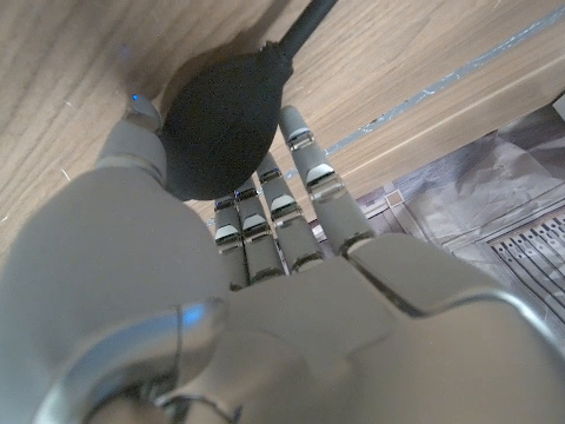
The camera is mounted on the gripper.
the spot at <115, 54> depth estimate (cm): 10.4
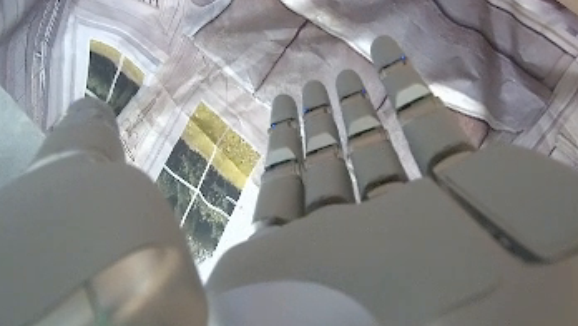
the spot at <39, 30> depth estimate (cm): 81.2
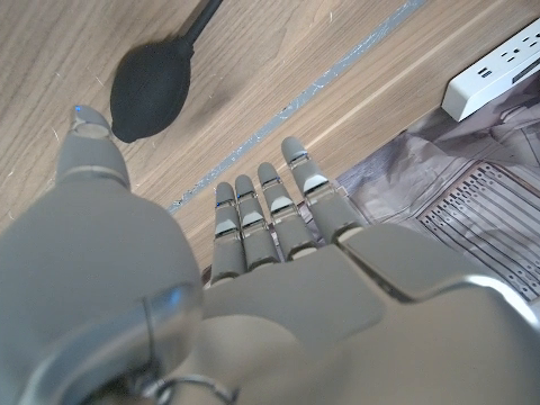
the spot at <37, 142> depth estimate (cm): 21.4
